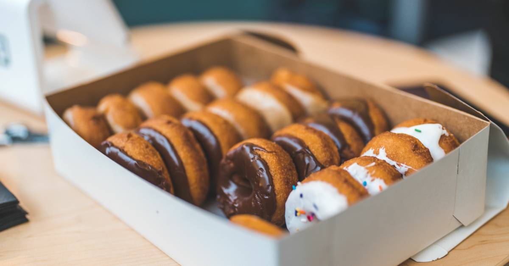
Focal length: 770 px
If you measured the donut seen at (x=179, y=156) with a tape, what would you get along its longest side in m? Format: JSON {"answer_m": 0.090}
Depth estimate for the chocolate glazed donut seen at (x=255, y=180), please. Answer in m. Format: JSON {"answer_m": 0.679}
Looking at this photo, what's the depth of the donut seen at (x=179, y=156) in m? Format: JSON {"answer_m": 0.710}
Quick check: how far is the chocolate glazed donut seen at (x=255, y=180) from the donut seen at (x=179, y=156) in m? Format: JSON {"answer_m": 0.080}
